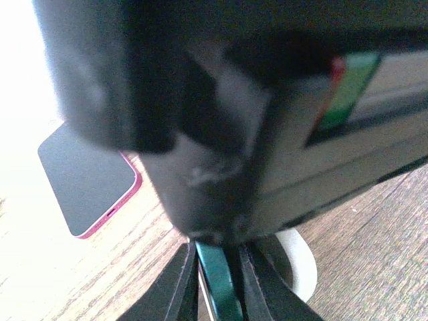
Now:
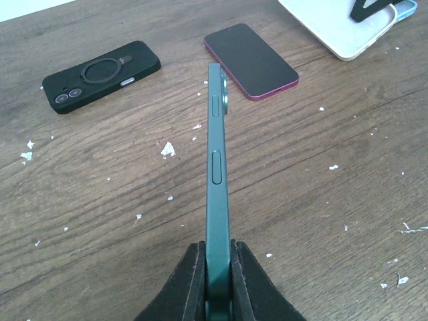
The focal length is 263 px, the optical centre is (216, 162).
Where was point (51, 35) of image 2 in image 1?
out of view
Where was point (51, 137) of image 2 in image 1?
out of view
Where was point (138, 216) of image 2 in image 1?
out of view
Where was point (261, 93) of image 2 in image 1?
[89, 226]
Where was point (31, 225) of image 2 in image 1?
out of view
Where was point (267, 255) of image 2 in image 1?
out of view
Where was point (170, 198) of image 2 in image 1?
out of view
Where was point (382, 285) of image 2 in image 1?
out of view
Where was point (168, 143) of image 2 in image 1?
out of view
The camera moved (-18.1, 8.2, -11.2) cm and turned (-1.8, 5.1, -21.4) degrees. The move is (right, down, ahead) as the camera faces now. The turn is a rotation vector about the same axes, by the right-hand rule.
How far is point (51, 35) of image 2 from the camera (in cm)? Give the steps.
Match in image 1: out of view, so can't triangulate
Estimated depth ≈ 44.4 cm
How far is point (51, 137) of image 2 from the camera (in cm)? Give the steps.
Match in image 1: out of view, so can't triangulate
Estimated depth ≈ 30.7 cm
